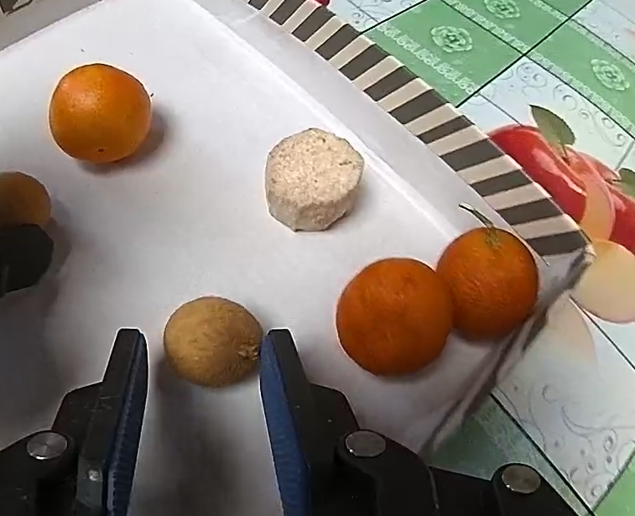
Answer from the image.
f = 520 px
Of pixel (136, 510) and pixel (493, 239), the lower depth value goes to pixel (136, 510).
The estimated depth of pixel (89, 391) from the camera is 92 mm.
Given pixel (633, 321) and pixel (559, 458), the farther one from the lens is pixel (633, 321).
